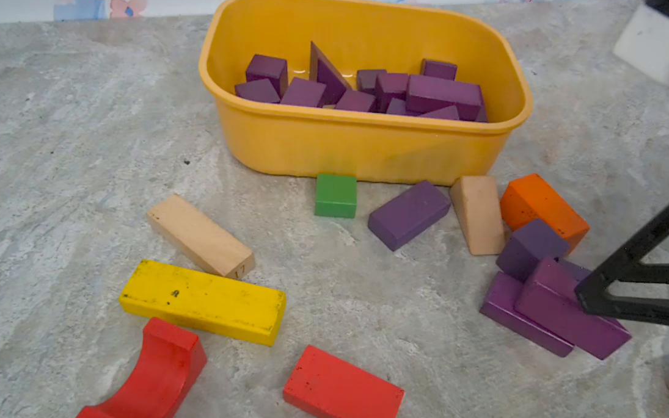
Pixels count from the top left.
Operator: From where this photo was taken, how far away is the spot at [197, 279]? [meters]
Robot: 0.250 m
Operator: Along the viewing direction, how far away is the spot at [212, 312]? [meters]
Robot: 0.236 m
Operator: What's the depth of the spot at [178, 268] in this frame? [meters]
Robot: 0.255 m
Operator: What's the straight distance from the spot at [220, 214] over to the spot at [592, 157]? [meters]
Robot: 0.341 m
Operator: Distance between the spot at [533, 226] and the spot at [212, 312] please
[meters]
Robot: 0.215 m
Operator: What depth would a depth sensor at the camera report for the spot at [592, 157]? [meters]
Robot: 0.385 m
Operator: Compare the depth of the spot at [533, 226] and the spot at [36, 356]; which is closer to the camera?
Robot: the spot at [36, 356]
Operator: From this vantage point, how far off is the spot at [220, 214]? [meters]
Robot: 0.306 m
